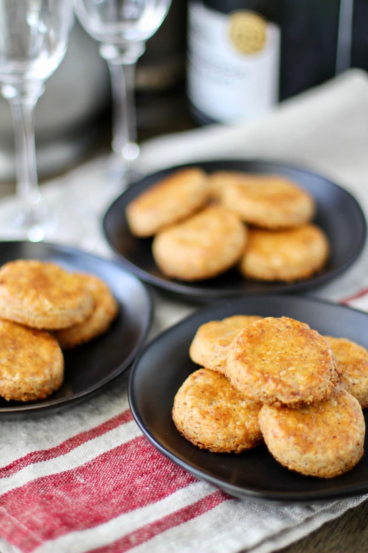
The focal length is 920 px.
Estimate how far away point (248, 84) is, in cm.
64.6
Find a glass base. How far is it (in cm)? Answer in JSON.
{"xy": [33, 221], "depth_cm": 59.9}
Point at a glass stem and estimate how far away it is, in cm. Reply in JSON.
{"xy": [123, 96], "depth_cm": 63.5}
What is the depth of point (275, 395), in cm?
40.0
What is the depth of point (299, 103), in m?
0.651
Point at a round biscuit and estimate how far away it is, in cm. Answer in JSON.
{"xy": [281, 362], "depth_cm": 40.7}
